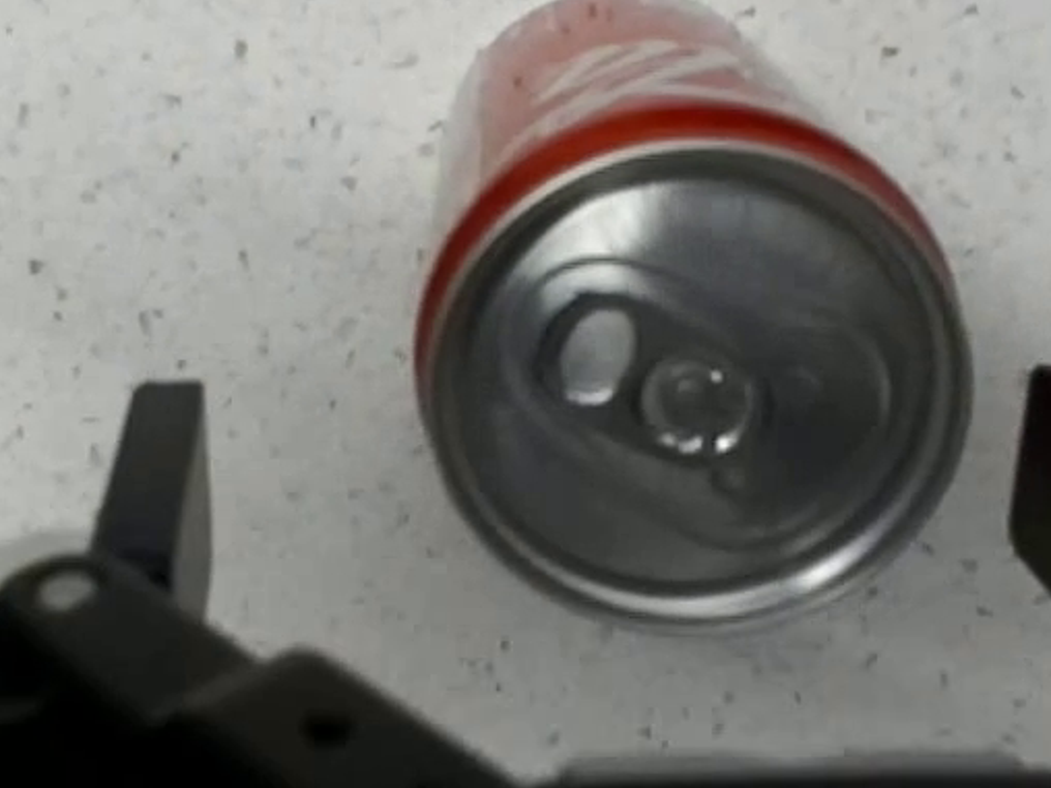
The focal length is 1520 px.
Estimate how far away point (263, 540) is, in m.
0.287
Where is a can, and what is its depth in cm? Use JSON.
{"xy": [687, 315], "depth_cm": 15.6}
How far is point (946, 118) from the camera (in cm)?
24.9
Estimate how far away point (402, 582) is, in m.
0.287
